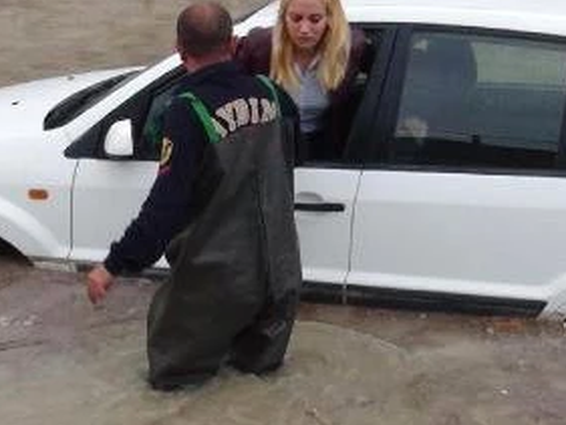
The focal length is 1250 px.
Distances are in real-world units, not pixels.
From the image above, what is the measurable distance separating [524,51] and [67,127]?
2050 millimetres

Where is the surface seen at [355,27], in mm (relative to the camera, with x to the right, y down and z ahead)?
(305, -782, 5266)

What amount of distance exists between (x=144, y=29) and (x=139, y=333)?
8677 mm

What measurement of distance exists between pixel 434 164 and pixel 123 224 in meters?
1.41

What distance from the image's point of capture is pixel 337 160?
527 centimetres

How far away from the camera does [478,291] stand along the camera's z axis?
5292mm

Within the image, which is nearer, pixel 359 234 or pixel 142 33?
pixel 359 234

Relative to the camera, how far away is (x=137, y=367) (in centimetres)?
513

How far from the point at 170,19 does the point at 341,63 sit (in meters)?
9.52

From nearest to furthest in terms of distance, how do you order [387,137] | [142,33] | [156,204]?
[156,204]
[387,137]
[142,33]

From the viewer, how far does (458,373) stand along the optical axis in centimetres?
507

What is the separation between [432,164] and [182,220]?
1238mm

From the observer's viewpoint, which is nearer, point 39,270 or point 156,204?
point 156,204

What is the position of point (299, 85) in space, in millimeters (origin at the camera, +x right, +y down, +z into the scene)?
(66, -519, 5133)

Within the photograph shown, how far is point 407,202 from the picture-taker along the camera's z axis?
5193mm

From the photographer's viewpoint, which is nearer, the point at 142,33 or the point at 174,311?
the point at 174,311

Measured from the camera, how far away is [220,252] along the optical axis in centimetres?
451

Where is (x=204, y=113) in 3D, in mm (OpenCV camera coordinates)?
(-268, -339, 4328)

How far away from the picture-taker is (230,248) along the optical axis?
4518 millimetres

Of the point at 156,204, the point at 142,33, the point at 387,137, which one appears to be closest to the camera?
the point at 156,204

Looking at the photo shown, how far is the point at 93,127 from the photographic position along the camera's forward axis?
18.2 feet

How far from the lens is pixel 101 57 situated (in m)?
12.2

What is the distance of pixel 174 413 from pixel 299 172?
115cm
